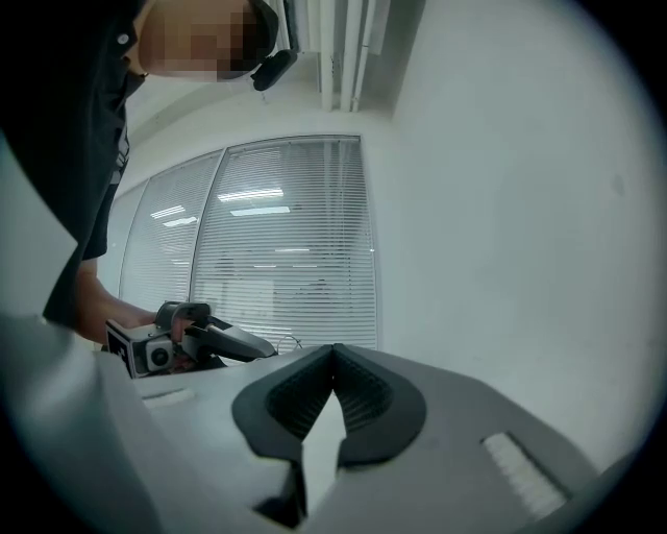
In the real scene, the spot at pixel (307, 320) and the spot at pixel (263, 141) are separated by 116 cm, point to point.
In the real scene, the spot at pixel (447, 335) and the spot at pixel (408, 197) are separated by 68 cm, point to point.
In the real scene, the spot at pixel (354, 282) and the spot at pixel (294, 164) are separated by 79 cm, point to point.
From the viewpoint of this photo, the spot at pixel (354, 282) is 74 cm away.
